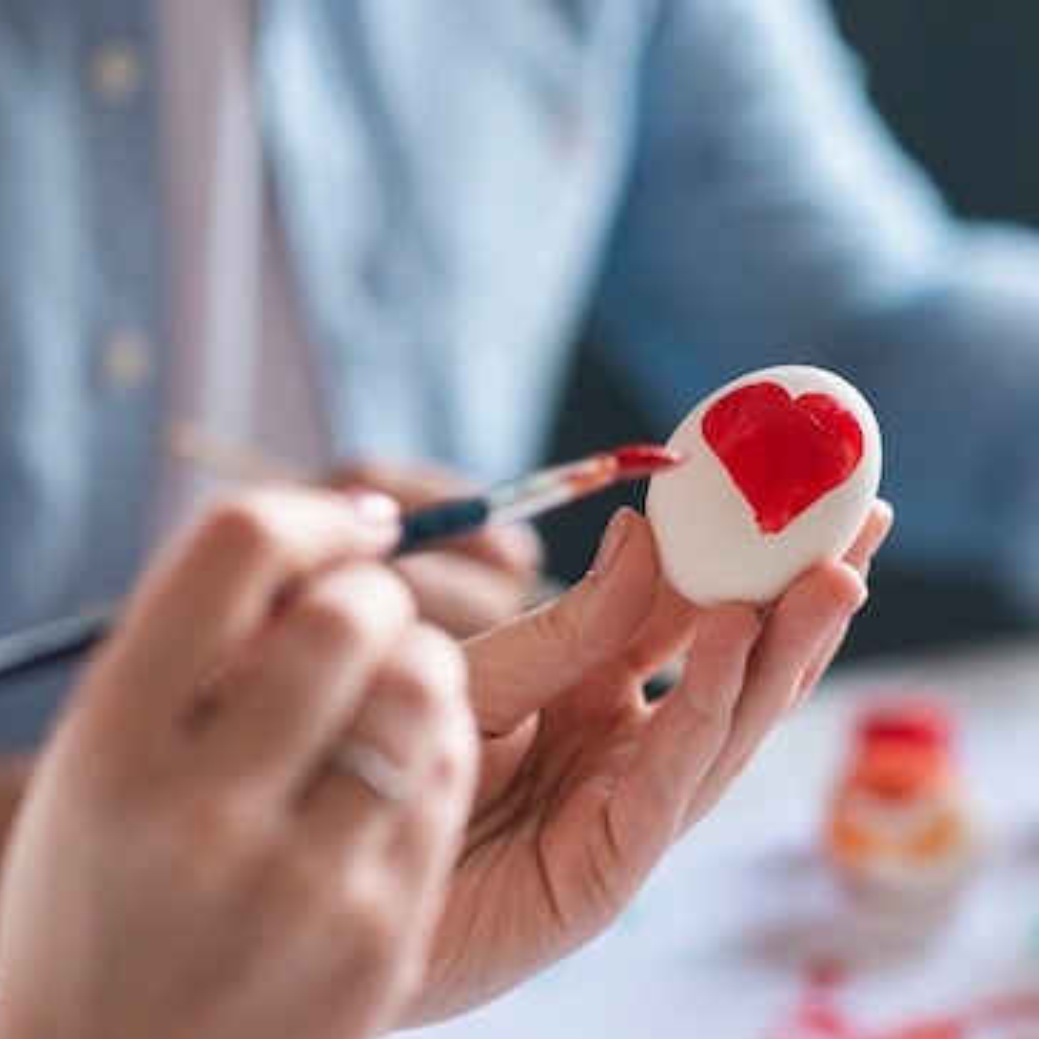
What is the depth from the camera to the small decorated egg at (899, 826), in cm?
100.6
